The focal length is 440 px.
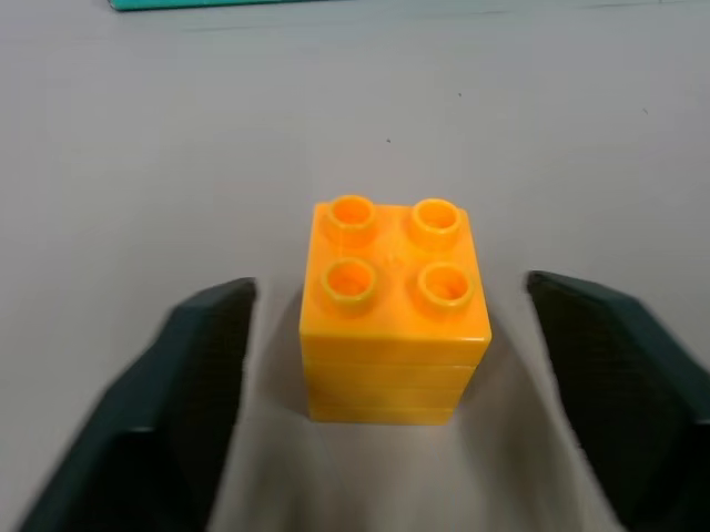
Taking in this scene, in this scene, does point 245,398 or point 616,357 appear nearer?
point 616,357

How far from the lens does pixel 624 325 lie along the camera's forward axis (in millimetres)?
69

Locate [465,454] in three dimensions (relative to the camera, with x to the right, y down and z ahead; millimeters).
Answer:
(25, 42, 98)

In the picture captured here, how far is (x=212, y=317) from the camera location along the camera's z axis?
0.076 metres

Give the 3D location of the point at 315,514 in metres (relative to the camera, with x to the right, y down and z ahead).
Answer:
(-0.008, 0.051, 0.089)

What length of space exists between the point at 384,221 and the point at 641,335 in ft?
0.170

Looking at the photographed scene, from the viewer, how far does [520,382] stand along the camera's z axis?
0.107m

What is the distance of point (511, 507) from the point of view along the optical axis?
91mm

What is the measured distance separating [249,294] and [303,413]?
0.102 feet

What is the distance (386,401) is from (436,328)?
0.024 meters

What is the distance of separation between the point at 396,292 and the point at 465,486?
47 millimetres

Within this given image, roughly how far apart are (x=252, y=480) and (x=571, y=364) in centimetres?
6.9

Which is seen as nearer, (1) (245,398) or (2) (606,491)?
(2) (606,491)

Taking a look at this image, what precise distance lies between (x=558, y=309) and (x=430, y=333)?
31 mm

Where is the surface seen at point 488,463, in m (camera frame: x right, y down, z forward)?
(0.030, 0.044, 0.096)

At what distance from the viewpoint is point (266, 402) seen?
103mm

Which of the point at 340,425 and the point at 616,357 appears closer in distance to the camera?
the point at 616,357

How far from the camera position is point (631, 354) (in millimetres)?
65

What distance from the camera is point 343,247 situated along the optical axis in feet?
0.294

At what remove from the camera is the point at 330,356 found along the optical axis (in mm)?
82

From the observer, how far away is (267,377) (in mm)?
106
